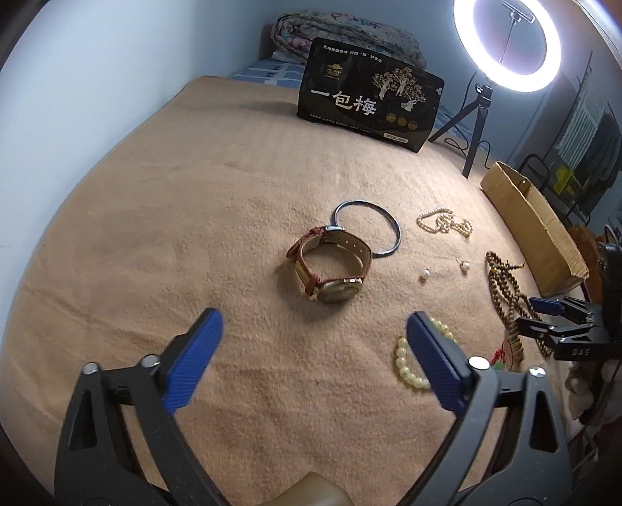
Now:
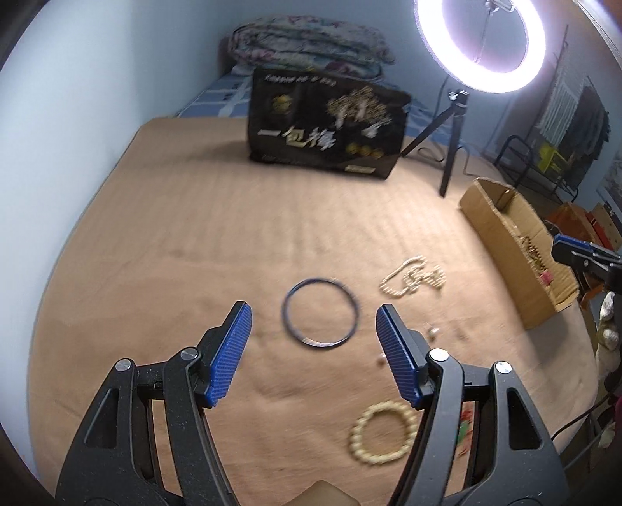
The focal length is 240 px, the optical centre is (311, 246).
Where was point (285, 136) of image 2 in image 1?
[334, 98]
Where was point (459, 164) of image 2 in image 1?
[480, 157]
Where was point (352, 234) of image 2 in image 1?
[391, 180]
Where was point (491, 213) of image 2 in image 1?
[511, 187]
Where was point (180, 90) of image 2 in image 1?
[227, 60]
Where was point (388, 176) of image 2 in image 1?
[419, 151]
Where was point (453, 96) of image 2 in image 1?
[479, 90]
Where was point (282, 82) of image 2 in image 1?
[337, 52]
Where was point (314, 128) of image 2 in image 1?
[359, 96]
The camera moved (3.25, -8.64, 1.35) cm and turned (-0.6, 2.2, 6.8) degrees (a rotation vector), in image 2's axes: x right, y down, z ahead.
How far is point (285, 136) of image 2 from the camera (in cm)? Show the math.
Match in image 1: (334, 98)
Lens distortion: too large to triangulate
Depth ≈ 32.1 cm
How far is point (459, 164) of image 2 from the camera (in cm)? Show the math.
Match in image 1: (480, 157)
Lens distortion: too large to triangulate
Depth ≈ 50.9 cm
